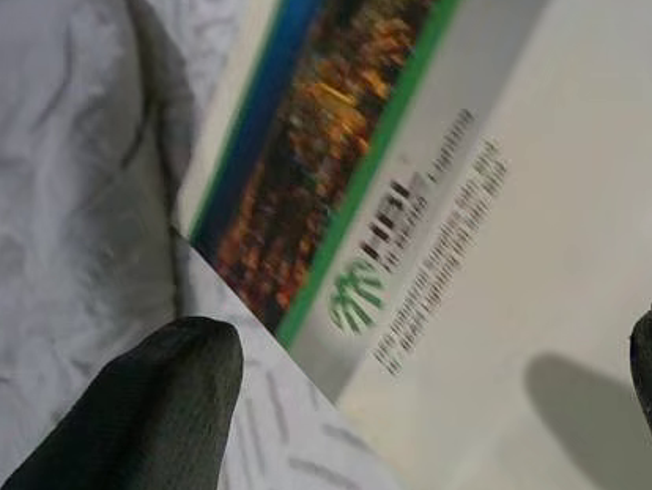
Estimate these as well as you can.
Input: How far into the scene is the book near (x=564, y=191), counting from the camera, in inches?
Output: 7 in.
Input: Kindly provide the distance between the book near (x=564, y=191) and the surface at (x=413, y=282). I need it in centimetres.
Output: 6 cm.
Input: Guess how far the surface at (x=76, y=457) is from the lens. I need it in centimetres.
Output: 7 cm.
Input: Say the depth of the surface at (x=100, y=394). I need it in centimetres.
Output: 8 cm.
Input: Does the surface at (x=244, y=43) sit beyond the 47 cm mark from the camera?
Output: No.
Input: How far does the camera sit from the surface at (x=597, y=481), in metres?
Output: 0.16 m.
